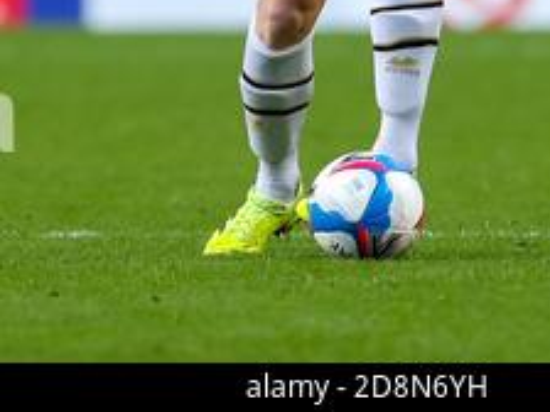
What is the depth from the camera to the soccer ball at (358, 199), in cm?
1291.4
